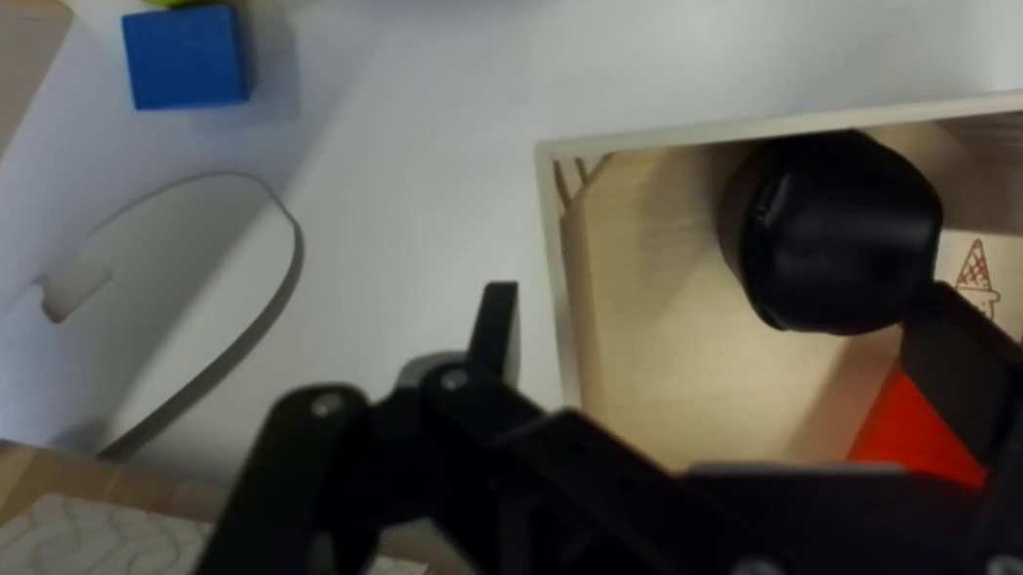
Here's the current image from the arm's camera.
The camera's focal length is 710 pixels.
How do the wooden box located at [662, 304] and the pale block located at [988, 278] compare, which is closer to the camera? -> It's the pale block.
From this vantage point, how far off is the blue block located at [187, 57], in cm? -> Maybe 22 cm.
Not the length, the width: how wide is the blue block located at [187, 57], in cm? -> I'd say 4 cm.
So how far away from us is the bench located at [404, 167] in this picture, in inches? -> Around 9 in.
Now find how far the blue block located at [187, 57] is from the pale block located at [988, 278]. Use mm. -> About 239 mm, straight-line.
